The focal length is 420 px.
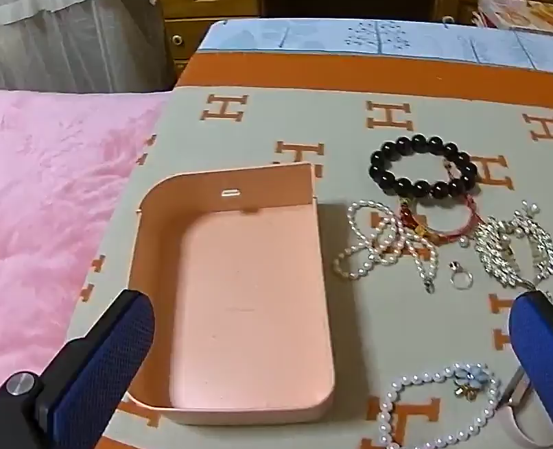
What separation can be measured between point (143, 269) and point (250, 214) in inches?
3.97

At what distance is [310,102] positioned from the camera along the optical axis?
1.414ft

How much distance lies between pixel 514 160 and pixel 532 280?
13.2cm

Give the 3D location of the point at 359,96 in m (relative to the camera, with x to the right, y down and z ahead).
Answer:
(0.088, -0.135, 0.429)

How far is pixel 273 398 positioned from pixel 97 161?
48.2 cm

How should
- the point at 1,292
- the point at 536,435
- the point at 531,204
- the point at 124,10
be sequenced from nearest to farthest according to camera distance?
the point at 536,435 < the point at 531,204 < the point at 1,292 < the point at 124,10

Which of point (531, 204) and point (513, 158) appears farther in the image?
point (513, 158)

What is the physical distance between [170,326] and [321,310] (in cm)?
10.8

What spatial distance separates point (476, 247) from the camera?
0.986 feet

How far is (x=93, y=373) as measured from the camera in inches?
3.36

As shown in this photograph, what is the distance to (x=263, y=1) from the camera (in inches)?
43.39

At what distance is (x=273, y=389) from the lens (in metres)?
0.259

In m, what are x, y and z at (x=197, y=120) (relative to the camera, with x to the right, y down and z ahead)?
(-0.085, -0.107, 0.431)

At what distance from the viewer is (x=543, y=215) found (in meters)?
0.310

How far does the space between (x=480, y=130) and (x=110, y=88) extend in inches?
50.11

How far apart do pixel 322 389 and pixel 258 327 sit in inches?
2.44

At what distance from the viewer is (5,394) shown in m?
0.071

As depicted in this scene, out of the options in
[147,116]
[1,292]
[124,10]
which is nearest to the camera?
[1,292]

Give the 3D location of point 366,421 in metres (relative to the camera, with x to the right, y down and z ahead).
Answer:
(0.052, 0.124, 0.240)

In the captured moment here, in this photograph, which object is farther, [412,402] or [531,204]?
[531,204]

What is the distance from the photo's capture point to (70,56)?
1250mm

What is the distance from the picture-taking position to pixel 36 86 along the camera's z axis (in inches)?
53.24

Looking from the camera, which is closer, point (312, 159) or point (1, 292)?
point (312, 159)
